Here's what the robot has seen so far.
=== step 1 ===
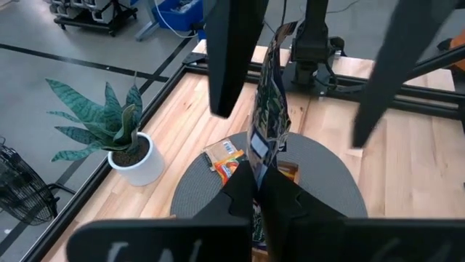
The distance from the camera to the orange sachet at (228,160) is 520 mm.
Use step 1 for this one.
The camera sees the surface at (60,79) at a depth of 2309 mm.
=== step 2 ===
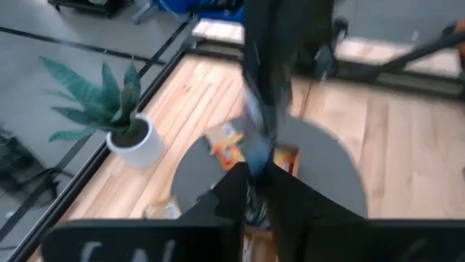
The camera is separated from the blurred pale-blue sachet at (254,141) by 89 mm.
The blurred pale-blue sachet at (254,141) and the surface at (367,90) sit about 588 mm from each other.
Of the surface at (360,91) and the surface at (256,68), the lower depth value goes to the surface at (256,68).
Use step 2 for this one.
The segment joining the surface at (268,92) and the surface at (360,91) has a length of 586 mm.
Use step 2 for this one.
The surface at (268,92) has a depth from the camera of 77 mm.
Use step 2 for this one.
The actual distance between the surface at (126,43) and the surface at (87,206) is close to 2267 mm.
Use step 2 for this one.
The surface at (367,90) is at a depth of 573 mm.
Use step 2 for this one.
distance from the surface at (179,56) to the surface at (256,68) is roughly 689 mm
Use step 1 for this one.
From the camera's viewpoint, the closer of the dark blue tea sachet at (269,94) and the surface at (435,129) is the dark blue tea sachet at (269,94).
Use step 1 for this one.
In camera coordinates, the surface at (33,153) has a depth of 1748 mm.
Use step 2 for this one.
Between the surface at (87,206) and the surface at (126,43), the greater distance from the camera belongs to the surface at (126,43).
